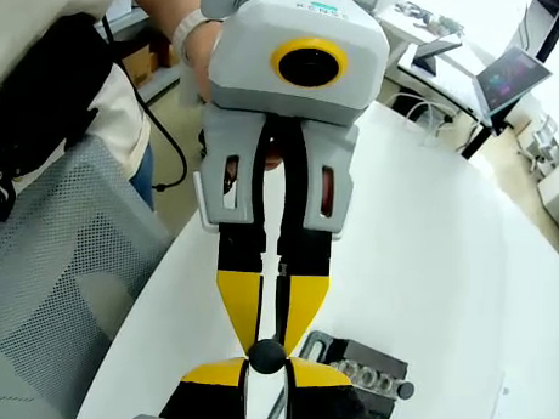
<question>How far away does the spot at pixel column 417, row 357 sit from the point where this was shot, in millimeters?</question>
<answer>256 mm.</answer>
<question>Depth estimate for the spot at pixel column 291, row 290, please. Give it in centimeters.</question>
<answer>12.0 cm.</answer>
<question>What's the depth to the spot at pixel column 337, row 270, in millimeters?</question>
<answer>302 mm.</answer>
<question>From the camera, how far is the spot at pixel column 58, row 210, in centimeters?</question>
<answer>16.9 cm.</answer>
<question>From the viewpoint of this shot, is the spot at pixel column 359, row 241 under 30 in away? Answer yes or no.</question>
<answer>Yes.</answer>
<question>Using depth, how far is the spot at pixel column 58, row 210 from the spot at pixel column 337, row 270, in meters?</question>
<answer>0.308 m.</answer>
